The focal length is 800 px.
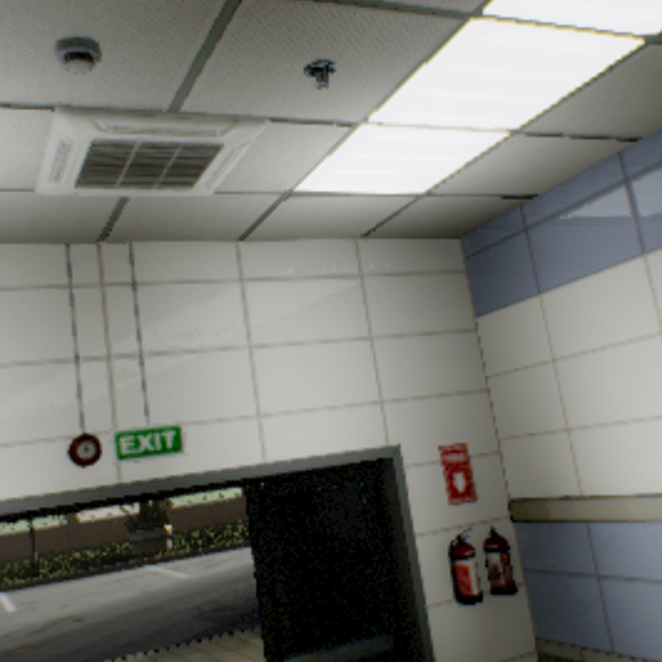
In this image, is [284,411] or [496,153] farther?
[284,411]

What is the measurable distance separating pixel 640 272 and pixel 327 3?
9.91 feet

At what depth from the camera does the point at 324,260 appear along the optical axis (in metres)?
6.13

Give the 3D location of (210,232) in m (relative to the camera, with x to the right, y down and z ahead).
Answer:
(-0.85, -0.70, 5.52)

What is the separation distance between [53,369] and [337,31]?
3.04 m

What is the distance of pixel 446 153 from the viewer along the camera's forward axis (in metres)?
4.68

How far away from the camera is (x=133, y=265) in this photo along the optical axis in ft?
17.9

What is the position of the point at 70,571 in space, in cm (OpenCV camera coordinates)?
(-787, 718, 2412)

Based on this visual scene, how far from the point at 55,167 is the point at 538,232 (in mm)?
3500

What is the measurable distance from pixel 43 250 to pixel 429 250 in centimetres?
304

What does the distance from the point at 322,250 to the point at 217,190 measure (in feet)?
5.13

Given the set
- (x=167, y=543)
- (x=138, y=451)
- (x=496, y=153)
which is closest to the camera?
(x=496, y=153)

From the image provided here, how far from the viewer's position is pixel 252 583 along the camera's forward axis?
54.8 feet

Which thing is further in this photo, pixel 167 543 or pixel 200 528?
pixel 200 528

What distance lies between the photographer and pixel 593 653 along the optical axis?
5.67 metres

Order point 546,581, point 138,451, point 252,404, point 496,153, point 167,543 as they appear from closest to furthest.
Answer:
point 496,153 → point 138,451 → point 252,404 → point 546,581 → point 167,543

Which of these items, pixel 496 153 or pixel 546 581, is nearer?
pixel 496 153

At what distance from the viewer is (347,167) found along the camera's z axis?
467 cm

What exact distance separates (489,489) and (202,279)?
9.06 ft

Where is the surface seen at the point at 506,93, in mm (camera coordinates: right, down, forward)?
(876, -1202, 3977)

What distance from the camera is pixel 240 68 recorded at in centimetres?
332

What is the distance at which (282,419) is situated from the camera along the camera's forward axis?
571 centimetres

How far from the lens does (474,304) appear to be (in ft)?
21.8
